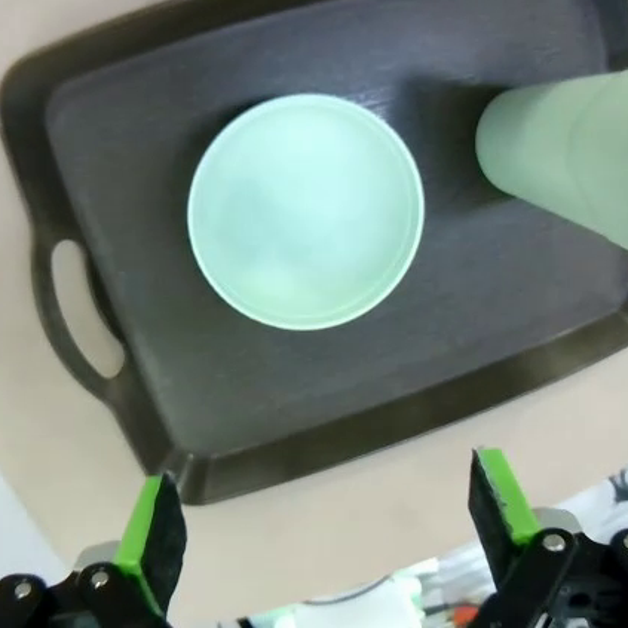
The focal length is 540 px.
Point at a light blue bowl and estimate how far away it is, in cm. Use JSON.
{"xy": [306, 196], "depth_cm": 29.7}
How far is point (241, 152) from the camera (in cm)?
27.3
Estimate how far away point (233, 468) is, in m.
0.341
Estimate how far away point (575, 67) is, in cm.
30.0
